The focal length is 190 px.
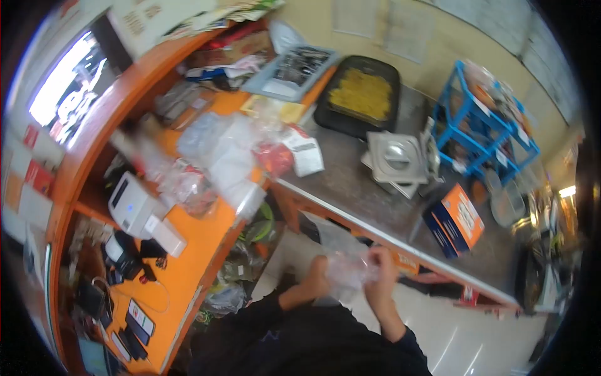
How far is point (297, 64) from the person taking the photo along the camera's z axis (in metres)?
0.775

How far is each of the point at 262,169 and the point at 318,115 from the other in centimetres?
31.3

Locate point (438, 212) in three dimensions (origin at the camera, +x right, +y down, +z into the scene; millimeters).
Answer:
(418, 75, 452)

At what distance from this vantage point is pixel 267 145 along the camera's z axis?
0.586m

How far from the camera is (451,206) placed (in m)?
0.403

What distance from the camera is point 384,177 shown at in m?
0.492

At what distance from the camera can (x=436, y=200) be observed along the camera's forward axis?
52.8 cm

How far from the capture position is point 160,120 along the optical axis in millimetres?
765

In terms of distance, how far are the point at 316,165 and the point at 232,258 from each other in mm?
738

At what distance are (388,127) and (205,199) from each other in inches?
27.39

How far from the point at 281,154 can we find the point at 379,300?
1.546 feet

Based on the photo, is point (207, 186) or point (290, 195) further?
point (290, 195)

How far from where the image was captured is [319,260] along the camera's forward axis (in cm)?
31.2

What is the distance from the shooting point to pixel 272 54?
89.6 cm

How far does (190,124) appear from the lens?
2.497 ft

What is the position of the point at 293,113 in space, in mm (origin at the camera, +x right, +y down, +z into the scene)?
(-12, -278, 699)

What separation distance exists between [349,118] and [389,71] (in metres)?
0.362

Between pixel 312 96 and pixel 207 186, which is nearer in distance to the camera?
pixel 207 186

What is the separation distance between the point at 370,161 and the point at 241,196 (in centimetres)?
42.3

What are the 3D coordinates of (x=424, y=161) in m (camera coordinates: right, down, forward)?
(0.413, -0.080, 0.519)
